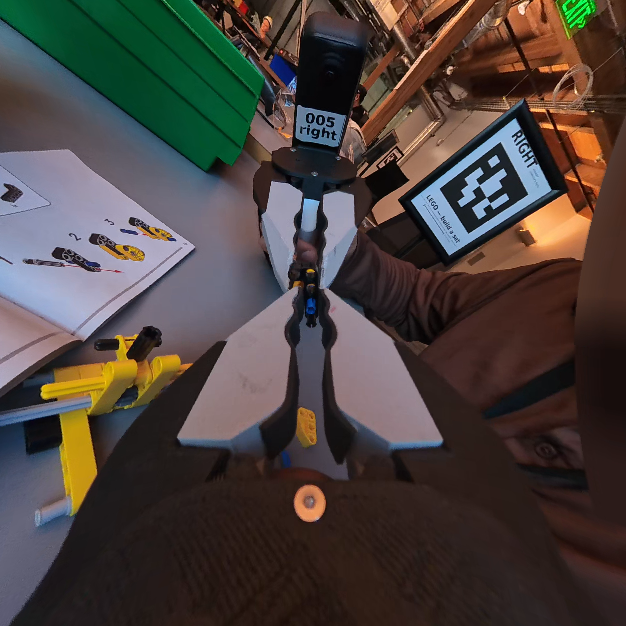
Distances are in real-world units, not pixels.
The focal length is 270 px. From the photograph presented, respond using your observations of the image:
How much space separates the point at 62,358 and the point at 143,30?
0.289 metres

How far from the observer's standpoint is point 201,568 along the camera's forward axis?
0.137ft

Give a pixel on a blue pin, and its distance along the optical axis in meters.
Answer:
(311,305), 0.140 meters

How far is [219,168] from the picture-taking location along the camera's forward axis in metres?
0.359

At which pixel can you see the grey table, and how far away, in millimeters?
(207,300), 199 millimeters

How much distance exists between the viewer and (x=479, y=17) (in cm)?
258.5

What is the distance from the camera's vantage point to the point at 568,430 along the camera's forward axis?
0.685 ft

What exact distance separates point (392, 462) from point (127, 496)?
56 millimetres

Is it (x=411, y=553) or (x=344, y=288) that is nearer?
(x=411, y=553)

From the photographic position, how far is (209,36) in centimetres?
37.5

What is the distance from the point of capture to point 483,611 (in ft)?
0.125

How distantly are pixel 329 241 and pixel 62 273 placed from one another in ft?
0.474

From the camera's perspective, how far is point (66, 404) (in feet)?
0.322

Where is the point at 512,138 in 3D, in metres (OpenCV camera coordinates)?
(0.458, -0.400, 0.621)

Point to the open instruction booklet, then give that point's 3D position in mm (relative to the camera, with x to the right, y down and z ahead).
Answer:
(78, 238), at (-135, -43, 155)

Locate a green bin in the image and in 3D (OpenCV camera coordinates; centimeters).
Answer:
[148,64], at (-15.1, -22.8, 24.9)

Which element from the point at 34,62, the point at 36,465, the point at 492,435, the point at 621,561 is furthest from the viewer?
the point at 34,62

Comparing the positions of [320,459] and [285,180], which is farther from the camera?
[285,180]

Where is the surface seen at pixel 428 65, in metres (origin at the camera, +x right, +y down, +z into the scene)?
(1.217, -2.598, 2.851)

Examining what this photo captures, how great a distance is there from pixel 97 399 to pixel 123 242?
11.5 centimetres

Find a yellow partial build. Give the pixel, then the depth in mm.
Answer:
(106,380), 95 mm

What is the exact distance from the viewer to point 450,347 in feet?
1.031
